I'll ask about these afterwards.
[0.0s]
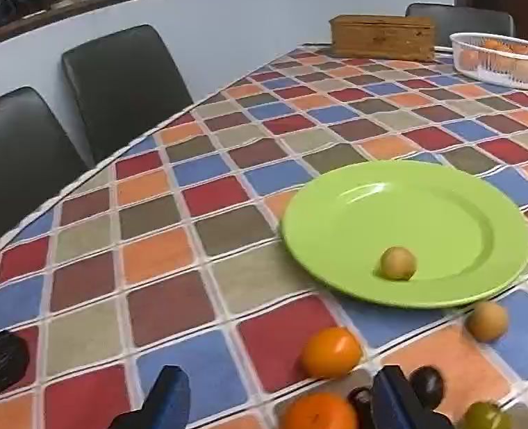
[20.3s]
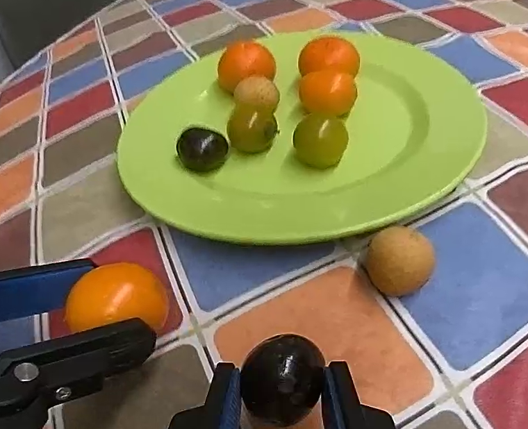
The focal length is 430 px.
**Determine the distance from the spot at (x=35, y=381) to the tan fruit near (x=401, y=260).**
127 mm.

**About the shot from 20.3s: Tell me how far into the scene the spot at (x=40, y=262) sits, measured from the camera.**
215 mm.

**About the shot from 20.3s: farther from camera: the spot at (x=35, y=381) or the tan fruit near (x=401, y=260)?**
The tan fruit near (x=401, y=260).

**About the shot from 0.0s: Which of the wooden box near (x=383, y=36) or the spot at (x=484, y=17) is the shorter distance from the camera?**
The wooden box near (x=383, y=36).

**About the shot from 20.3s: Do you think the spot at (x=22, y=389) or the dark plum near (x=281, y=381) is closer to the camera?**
The spot at (x=22, y=389).

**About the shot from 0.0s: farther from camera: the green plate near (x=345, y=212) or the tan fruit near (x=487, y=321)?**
The green plate.

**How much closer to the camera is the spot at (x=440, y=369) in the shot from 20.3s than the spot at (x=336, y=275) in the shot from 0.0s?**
162 mm.

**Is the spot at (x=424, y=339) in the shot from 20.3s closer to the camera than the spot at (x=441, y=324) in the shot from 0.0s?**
Yep.

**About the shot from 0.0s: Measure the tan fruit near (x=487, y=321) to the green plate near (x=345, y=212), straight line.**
174 mm.

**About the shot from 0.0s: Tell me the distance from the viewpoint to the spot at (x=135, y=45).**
1128 mm.

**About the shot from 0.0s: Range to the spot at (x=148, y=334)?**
295 mm.

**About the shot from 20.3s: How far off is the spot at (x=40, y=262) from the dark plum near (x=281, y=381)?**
168 mm.

